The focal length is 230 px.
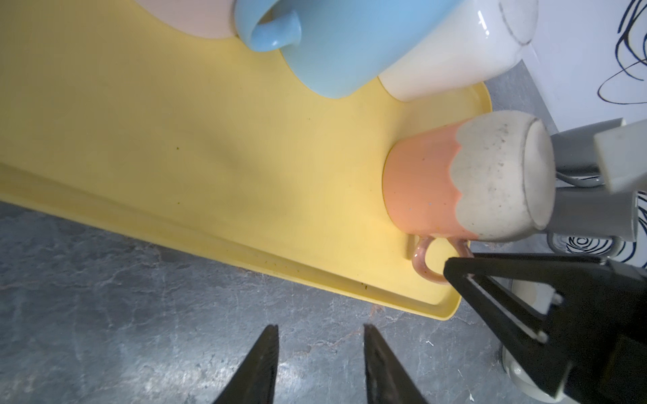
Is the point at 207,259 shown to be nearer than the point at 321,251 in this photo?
Yes

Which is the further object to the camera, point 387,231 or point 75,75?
point 387,231

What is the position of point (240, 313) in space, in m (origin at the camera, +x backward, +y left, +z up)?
(-0.137, 0.049, -0.061)

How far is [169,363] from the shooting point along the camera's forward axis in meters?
0.118

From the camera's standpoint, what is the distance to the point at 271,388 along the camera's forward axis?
0.084 meters

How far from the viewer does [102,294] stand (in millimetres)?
104

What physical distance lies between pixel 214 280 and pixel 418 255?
16.9 cm

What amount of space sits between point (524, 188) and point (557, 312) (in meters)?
0.064

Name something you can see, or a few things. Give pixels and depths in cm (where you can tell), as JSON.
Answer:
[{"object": "handle", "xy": [422, 267]}, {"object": "peach mug", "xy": [437, 182], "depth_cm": 16.1}, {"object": "blue mug", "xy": [349, 45], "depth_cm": 12.4}, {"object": "grey table", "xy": [105, 315], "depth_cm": 10.4}, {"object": "yellow tray", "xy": [175, 139], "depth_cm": 11.8}]

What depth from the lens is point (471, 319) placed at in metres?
0.295

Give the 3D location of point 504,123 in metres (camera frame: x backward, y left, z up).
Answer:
(-0.140, -0.114, 0.048)

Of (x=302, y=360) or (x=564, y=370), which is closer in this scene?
(x=564, y=370)

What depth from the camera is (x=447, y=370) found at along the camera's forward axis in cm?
26.3

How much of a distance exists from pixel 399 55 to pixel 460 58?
0.160 ft

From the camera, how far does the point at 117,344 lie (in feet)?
0.350

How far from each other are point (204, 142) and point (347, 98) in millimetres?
112

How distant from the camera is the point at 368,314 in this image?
0.195m

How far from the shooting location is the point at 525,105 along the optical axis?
1.327 ft
